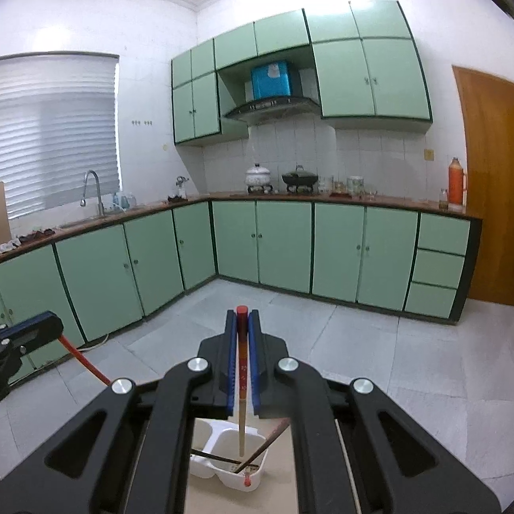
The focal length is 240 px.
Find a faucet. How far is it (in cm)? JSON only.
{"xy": [101, 207], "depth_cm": 164.1}
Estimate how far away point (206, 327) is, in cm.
157.1
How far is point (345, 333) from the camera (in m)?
1.37
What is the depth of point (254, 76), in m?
1.66
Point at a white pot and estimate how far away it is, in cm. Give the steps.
Position in the image: (257, 175)
Edges: (246, 174), (270, 174)
Size in the image = 270 - 246 = 24 px
Real size ~ 20.6 cm
Depth = focal length * real size / size in the image = 240 * 20.6 / 24 = 206.0 cm
